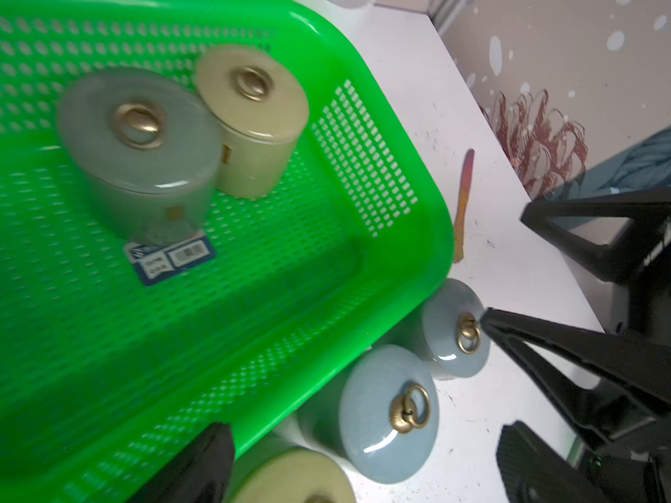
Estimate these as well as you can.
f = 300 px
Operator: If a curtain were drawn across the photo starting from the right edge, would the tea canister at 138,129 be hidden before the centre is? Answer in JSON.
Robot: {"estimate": "no"}
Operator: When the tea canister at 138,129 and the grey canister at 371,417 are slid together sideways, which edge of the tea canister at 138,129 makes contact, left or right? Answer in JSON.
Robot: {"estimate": "right"}
